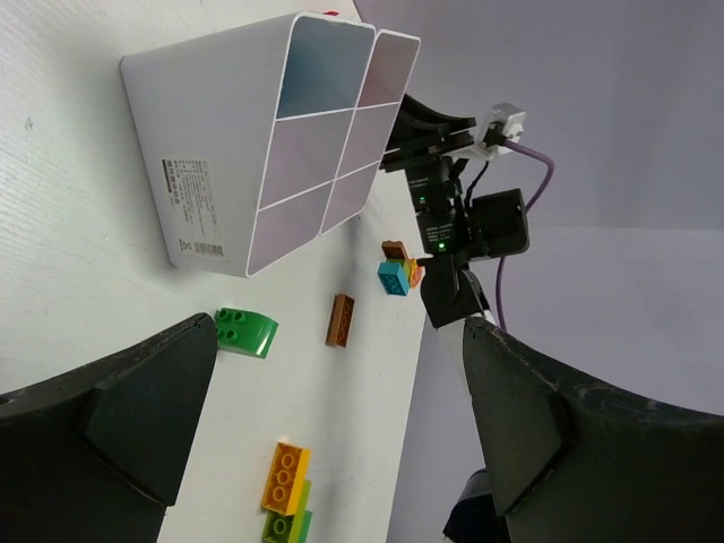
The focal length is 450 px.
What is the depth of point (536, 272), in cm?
92.7
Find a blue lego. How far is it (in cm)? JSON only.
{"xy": [390, 272], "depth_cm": 66.7}
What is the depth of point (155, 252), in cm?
30.9
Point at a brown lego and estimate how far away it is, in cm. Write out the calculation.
Position in the image: (337, 333)
Opposite edges: (335, 345), (345, 294)
Size in pixels = √((345 - 335)² + (345 - 294)²) = 52 px
Physical size ≈ 6.4 cm
Depth = focal length × physical size / size in pixels = 450 × 6.4 / 52 = 55.4 cm
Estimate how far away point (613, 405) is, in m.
0.072
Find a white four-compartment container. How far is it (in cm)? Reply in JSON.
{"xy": [265, 119], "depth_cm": 23.3}
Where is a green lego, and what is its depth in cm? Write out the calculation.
Position in the image: (244, 333)
Opposite edges: (240, 353), (248, 312)
Size in pixels = √((248 - 240)² + (353 - 312)²) = 42 px
Physical size ≈ 3.3 cm
Depth = focal length × physical size / size in pixels = 450 × 3.3 / 42 = 35.4 cm
